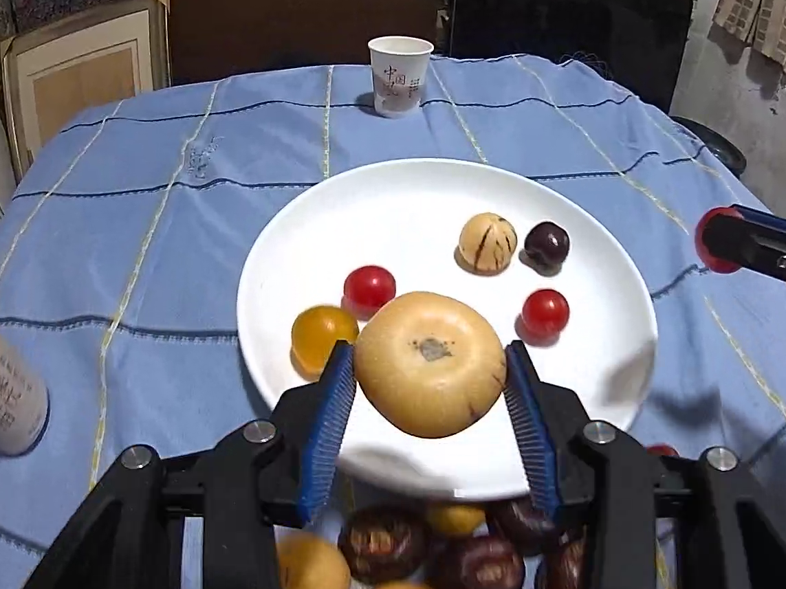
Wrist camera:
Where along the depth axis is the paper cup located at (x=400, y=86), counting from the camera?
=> approx. 44 centimeters
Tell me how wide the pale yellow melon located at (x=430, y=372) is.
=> approx. 4 centimeters
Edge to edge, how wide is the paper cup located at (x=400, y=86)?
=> approx. 6 centimeters
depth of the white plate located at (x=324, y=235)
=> approx. 29 centimeters
